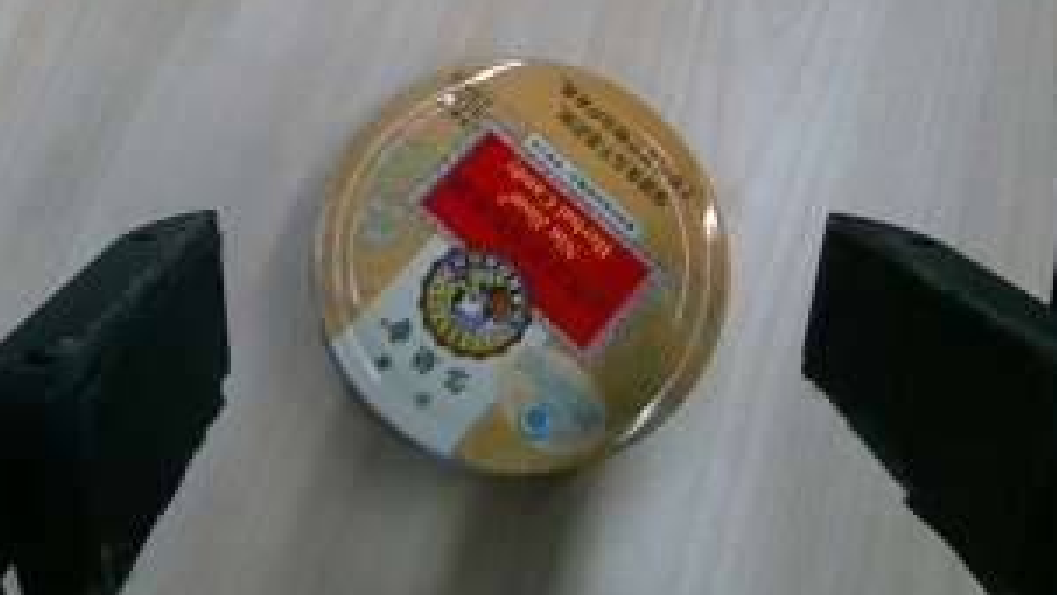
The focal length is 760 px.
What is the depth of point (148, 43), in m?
0.157
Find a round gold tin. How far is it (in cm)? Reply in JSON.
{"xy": [519, 264], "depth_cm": 12.6}
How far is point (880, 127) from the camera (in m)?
0.163
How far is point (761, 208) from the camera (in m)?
0.157
